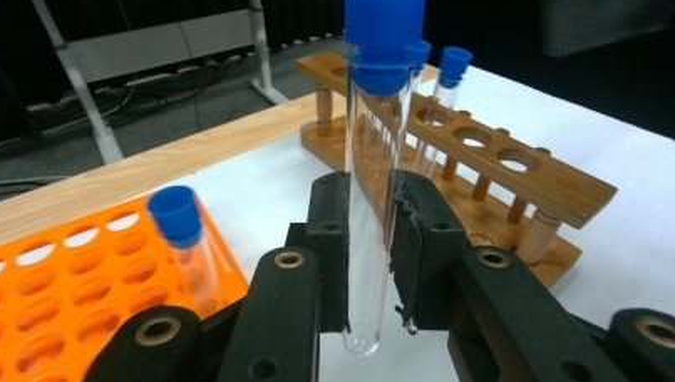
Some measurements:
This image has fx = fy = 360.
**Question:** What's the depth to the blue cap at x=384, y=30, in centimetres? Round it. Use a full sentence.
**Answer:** The camera is separated from the blue cap at x=384, y=30 by 6 centimetres.

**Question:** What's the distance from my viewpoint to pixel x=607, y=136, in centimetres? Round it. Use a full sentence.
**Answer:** In camera coordinates, pixel x=607, y=136 has a depth of 37 centimetres.

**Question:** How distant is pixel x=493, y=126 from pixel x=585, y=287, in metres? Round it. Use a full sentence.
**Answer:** From pixel x=585, y=287 to pixel x=493, y=126 it is 0.20 metres.

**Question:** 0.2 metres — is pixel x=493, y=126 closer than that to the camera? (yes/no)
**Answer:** no

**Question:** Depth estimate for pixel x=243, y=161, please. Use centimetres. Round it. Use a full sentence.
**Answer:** Along the camera's viewing axis, pixel x=243, y=161 is 34 centimetres out.

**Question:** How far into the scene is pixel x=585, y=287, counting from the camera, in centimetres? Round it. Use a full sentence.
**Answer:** The camera sees pixel x=585, y=287 at a depth of 24 centimetres.

